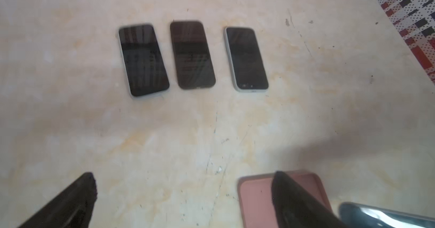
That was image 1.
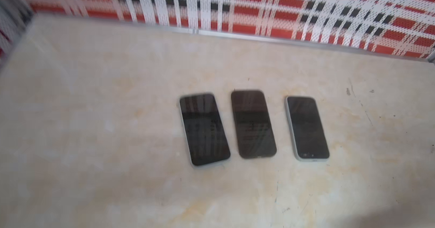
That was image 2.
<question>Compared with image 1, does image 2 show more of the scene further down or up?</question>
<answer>Up</answer>
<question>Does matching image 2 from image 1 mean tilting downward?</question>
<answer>No</answer>
